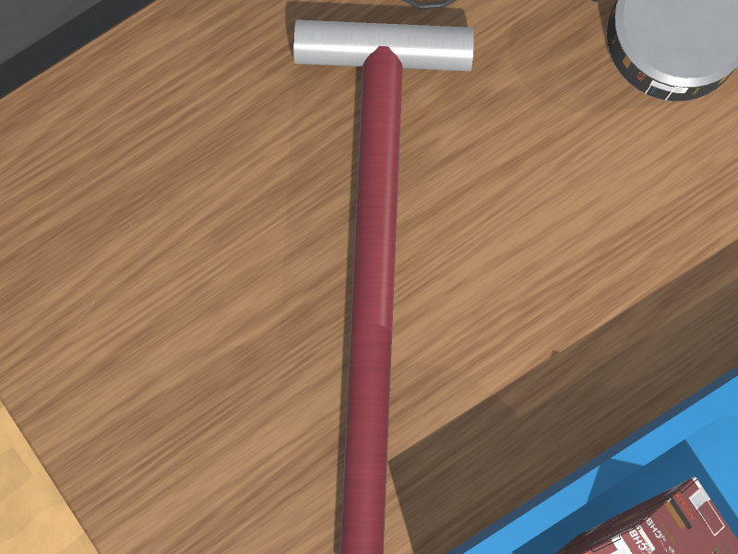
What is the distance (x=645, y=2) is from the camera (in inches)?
29.74

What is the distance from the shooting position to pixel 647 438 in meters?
0.666

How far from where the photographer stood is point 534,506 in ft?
2.183

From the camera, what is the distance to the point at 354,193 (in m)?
0.768

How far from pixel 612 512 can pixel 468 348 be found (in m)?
0.128

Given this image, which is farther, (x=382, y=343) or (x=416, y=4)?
(x=416, y=4)

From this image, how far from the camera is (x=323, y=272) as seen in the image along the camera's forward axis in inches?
29.86

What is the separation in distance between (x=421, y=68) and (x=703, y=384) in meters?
0.259

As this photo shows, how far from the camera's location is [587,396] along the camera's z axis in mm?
745

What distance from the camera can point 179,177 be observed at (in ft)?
2.523

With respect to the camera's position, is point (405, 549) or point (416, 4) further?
point (416, 4)

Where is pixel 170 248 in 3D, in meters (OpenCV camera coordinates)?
(-0.122, -0.017, 0.760)

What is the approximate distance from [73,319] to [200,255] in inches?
3.39

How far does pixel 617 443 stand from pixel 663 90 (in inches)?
8.56

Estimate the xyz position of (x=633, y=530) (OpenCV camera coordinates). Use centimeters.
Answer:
(13.2, 12.6, 61.8)

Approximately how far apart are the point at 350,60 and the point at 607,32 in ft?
0.539

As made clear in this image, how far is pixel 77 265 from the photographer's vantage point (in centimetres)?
75.8

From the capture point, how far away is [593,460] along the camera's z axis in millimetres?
724

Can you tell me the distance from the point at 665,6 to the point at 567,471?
0.945ft

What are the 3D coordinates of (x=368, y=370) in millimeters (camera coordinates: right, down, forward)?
(0, 55, 722)
